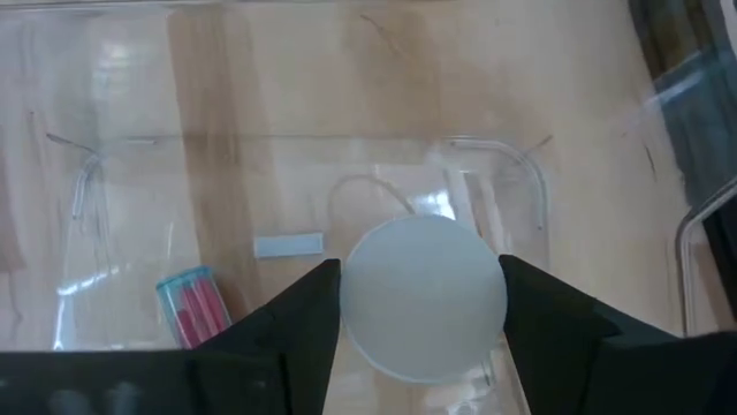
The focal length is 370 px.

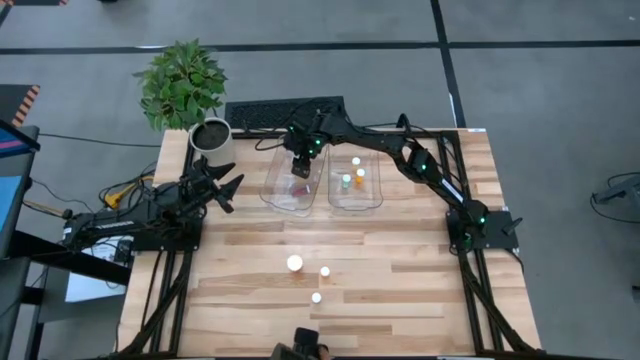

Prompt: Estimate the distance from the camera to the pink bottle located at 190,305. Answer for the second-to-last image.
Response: Approximately 16.4 centimetres.

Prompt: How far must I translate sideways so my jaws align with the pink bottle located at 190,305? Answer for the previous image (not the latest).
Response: Estimate: 9.0 centimetres to the left.

